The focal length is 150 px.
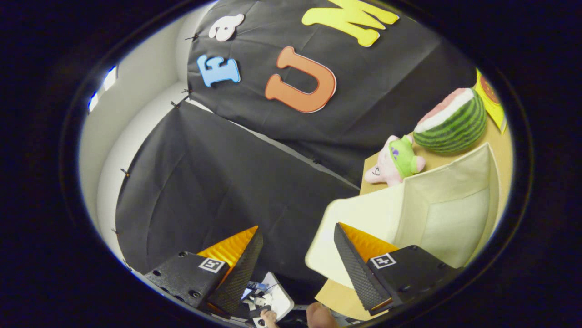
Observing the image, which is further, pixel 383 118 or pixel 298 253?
pixel 298 253

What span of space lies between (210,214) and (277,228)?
1.375 ft

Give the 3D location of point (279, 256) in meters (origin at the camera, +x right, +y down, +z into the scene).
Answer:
(-0.099, 0.654, 0.746)

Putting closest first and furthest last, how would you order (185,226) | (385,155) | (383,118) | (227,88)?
(385,155), (383,118), (185,226), (227,88)

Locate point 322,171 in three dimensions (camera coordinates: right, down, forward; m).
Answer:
(0.182, 0.041, 0.982)

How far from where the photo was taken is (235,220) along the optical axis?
0.767m

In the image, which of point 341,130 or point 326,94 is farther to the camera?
point 341,130

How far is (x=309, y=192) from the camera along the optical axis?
2.894ft

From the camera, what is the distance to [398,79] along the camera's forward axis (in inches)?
13.30

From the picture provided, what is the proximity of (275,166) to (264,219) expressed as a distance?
0.379 metres

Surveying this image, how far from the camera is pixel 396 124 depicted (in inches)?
19.83

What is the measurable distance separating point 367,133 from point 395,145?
0.271m

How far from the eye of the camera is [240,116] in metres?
0.867

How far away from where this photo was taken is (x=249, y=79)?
62.9cm

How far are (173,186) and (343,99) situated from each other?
3.553 feet

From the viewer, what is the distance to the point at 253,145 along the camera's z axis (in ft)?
2.948

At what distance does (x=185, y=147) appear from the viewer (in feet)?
2.550

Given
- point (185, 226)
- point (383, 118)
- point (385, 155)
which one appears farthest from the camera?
point (185, 226)

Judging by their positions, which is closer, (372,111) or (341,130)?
(372,111)

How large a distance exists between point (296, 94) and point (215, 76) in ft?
1.861

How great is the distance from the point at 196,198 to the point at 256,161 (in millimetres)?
474

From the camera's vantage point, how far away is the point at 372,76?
394 mm

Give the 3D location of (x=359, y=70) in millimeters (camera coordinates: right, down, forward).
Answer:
(246, -413, 397)
